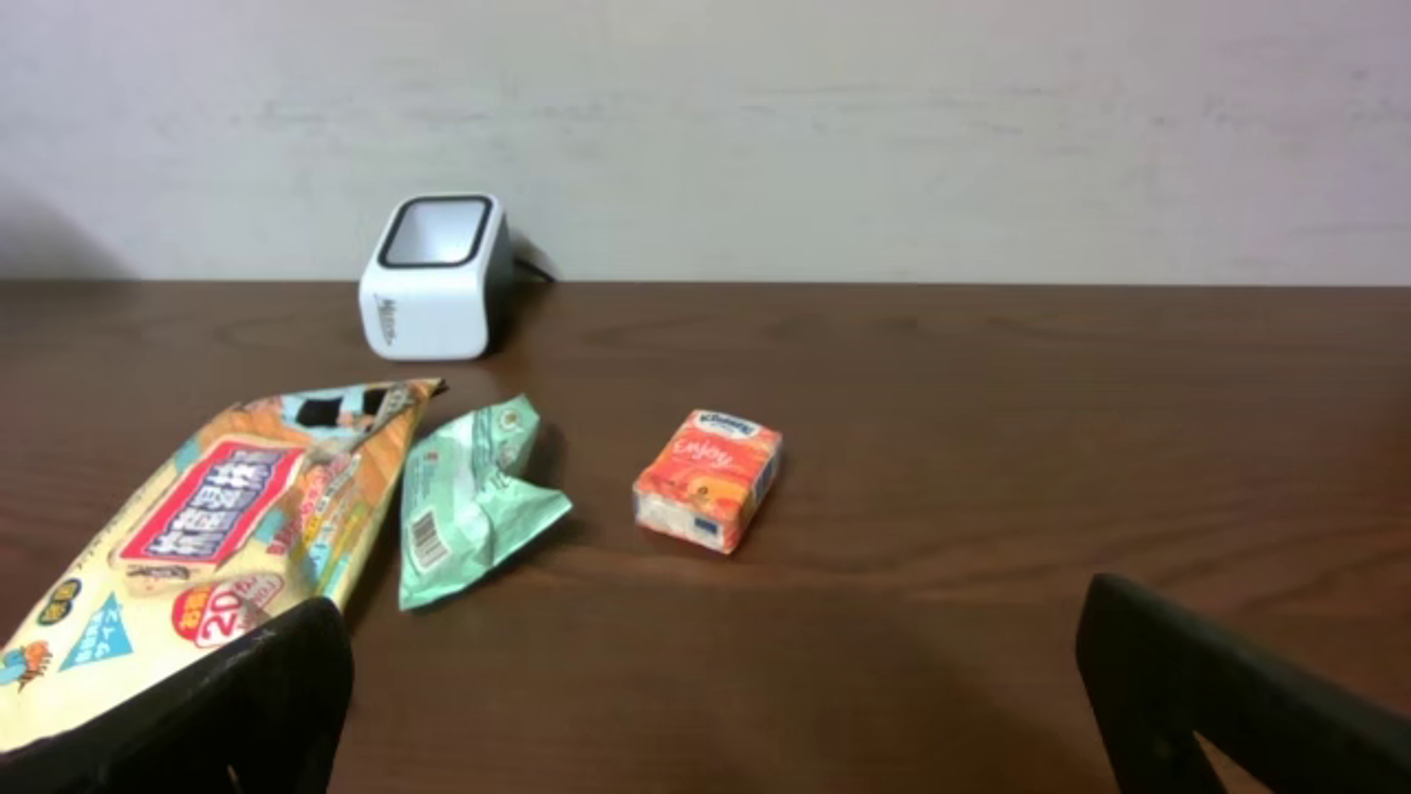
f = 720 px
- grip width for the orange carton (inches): 2.1
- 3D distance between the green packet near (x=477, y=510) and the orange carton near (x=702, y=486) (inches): 3.9
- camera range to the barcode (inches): 12.2
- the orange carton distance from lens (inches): 13.0
